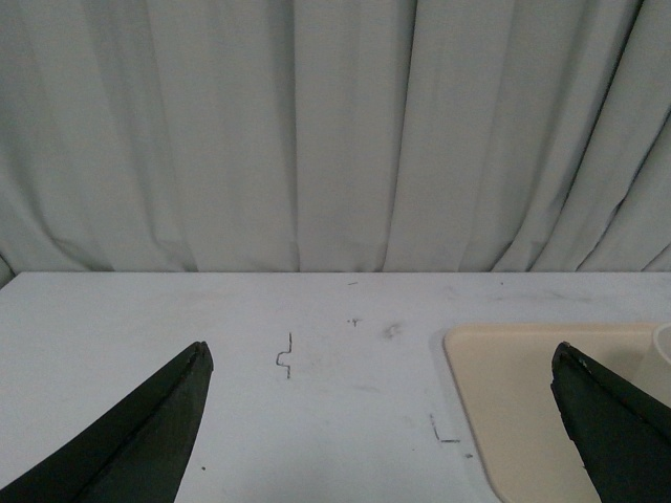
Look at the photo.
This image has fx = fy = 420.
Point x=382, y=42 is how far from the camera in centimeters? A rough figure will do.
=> roughly 41 cm
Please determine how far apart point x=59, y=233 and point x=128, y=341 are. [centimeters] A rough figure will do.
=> roughly 20 cm
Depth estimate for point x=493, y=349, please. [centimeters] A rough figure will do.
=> roughly 47 cm
